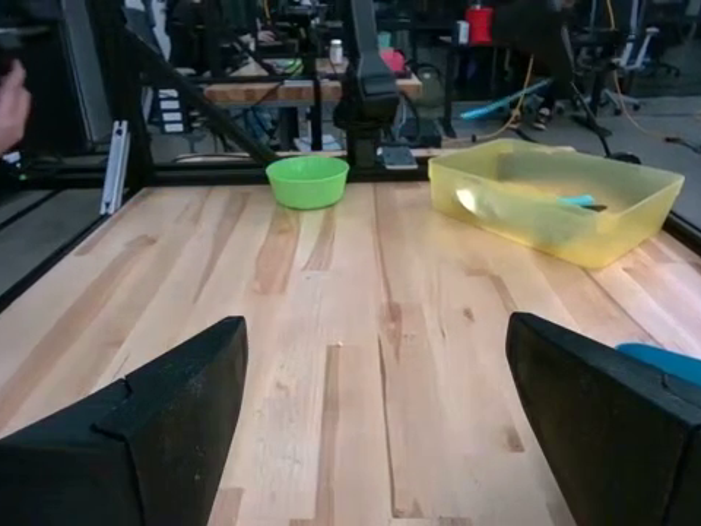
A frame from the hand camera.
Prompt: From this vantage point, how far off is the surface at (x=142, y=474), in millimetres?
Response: Approx. 62 mm.

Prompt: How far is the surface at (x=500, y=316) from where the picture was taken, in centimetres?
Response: Approx. 43.6 cm.

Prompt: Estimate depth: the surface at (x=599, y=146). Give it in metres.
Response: Approx. 3.558 m.

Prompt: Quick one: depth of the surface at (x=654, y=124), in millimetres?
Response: Approx. 4096 mm.

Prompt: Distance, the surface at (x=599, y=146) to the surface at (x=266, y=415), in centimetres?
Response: Approx. 387.6 cm.

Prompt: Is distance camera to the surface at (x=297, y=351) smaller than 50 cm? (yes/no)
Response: Yes.

